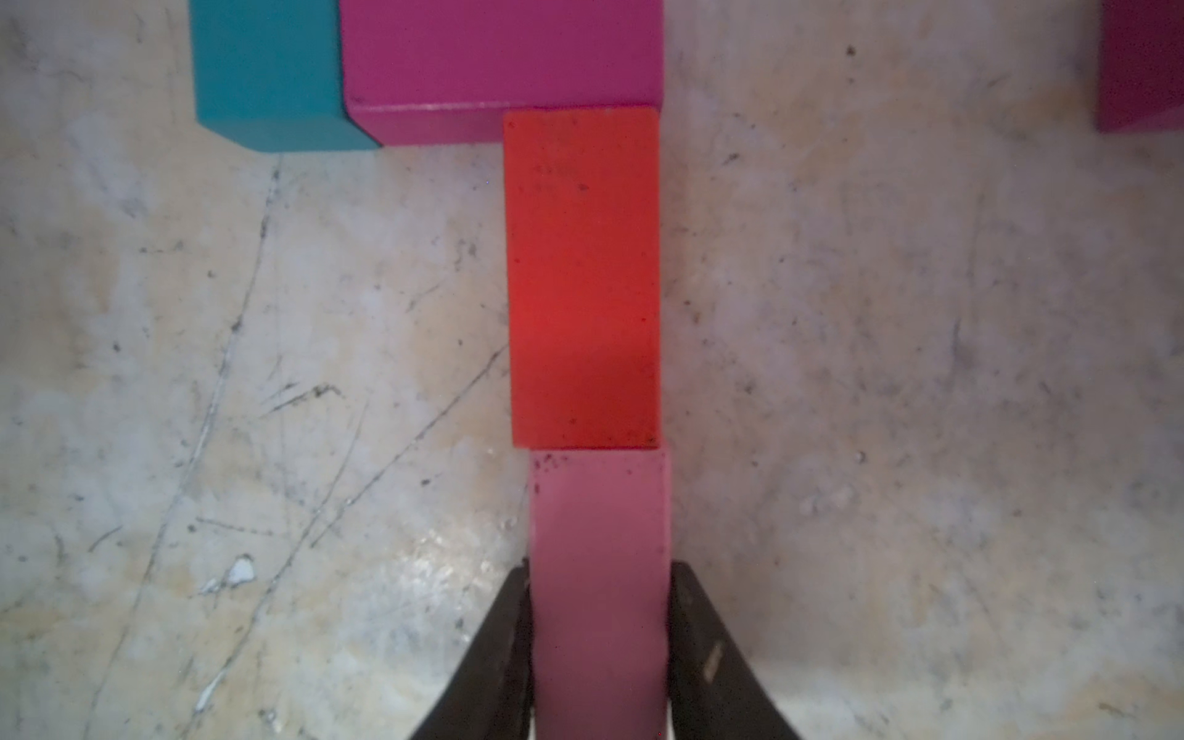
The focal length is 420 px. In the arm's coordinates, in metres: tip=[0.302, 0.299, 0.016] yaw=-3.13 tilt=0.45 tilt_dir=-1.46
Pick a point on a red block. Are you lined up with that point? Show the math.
Red block: at (582, 275)
Where the gripper would land: (596, 602)
Gap right in the image ≈ -0.002 m
Gap up in the image ≈ 0.067 m
Image right, in the arm's axes = (cos(yaw), sin(yaw)) = (cos(-3.13), sin(-3.13)) = (-1.000, -0.012)
Image up, in the arm's axes = (-sin(yaw), cos(yaw)) = (0.012, -1.000)
Move = gap right × image right + gap up × image up = -0.002 × (-1.000, -0.012) + 0.067 × (0.012, -1.000) = (0.003, -0.067) m
Target = tip + move = (0.302, 0.299) + (0.003, -0.067) = (0.305, 0.232) m
Length of the move = √(0.003² + (-0.067)²) = 0.067 m
Lined up (within 0.02 m)? 0.067 ≥ 0.02, so no
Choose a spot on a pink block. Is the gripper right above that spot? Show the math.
Pink block: at (599, 576)
Where the gripper would land: (596, 602)
Gap right in the image ≈ 0.001 m
Gap up in the image ≈ 0.011 m
Image right, in the arm's axes = (cos(yaw), sin(yaw)) = (cos(-3.13), sin(-3.13)) = (-1.000, -0.012)
Image up, in the arm's axes = (-sin(yaw), cos(yaw)) = (0.012, -1.000)
Move = gap right × image right + gap up × image up = 0.001 × (-1.000, -0.012) + 0.011 × (0.012, -1.000) = (-0.001, -0.011) m
Target = tip + move = (0.302, 0.299) + (-0.001, -0.011) = (0.301, 0.288) m
Length of the move = √((-0.001)² + (-0.011)²) = 0.011 m
Lined up (within 0.02 m)? 0.011 < 0.02, so yes
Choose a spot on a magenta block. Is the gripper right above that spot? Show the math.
Magenta block: at (500, 58)
Where the gripper would land: (596, 602)
Gap right in the image ≈ -0.018 m
Gap up in the image ≈ 0.104 m
Image right, in the arm's axes = (cos(yaw), sin(yaw)) = (cos(-3.13), sin(-3.13)) = (-1.000, -0.012)
Image up, in the arm's axes = (-sin(yaw), cos(yaw)) = (0.012, -1.000)
Move = gap right × image right + gap up × image up = -0.018 × (-1.000, -0.012) + 0.104 × (0.012, -1.000) = (0.019, -0.104) m
Target = tip + move = (0.302, 0.299) + (0.019, -0.104) = (0.321, 0.195) m
Length of the move = √(0.019² + (-0.104)²) = 0.106 m
Lined up (within 0.02 m)? 0.106 ≥ 0.02, so no
